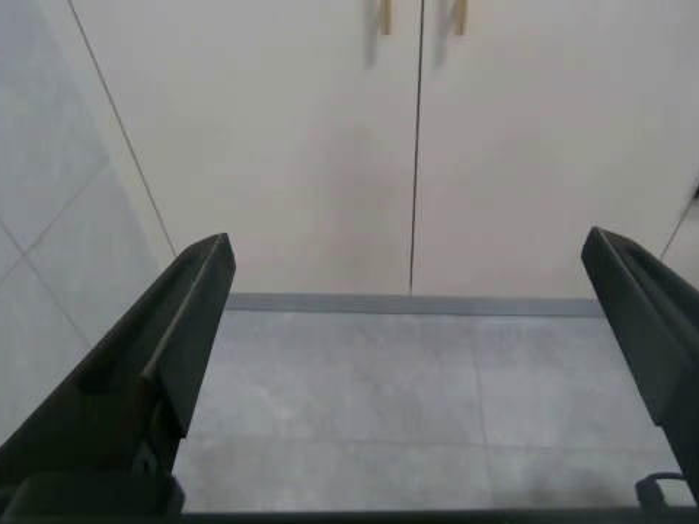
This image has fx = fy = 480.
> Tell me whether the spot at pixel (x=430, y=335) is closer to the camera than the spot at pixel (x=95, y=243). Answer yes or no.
no
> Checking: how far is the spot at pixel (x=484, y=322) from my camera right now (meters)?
0.966 metres
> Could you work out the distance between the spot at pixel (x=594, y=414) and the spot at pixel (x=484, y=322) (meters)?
0.264 metres
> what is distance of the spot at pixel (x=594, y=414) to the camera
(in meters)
0.808 metres
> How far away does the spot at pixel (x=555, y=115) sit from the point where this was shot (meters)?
0.614 metres
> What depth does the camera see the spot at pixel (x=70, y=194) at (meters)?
0.637 metres
